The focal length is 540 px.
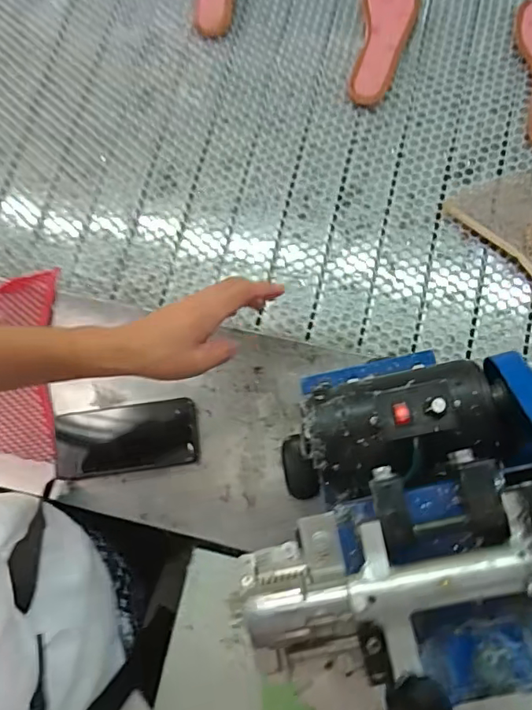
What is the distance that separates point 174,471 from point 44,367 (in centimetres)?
23.4

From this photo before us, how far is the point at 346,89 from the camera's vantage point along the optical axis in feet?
2.447

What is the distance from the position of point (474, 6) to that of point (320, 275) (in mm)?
457

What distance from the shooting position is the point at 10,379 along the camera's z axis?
434 millimetres

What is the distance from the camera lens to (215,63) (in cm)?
78.1

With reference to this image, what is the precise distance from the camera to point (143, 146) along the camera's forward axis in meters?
0.765

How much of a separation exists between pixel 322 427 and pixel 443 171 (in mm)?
429

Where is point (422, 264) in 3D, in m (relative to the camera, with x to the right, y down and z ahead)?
(0.200, -0.114, 0.674)

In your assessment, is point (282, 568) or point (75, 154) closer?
point (282, 568)

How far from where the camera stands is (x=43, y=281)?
2.300 ft

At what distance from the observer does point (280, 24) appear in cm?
80.3

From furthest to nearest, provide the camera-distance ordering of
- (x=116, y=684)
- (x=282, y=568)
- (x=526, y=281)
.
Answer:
(x=526, y=281) > (x=116, y=684) > (x=282, y=568)

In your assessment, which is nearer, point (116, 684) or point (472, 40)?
point (116, 684)

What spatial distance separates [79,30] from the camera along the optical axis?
828mm

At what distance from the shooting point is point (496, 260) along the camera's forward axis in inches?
25.93

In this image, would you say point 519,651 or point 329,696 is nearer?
point 519,651

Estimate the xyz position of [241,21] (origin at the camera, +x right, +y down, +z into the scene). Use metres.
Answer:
(-0.033, -0.484, 0.806)

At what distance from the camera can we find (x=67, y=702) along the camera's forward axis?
432mm

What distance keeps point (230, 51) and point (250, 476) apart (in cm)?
60.0

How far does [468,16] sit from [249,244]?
0.453 meters

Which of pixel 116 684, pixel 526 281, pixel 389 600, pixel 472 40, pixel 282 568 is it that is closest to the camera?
pixel 389 600

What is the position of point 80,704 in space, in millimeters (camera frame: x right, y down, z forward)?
(-152, 289, 441)

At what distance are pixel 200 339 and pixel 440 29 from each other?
60.9 centimetres
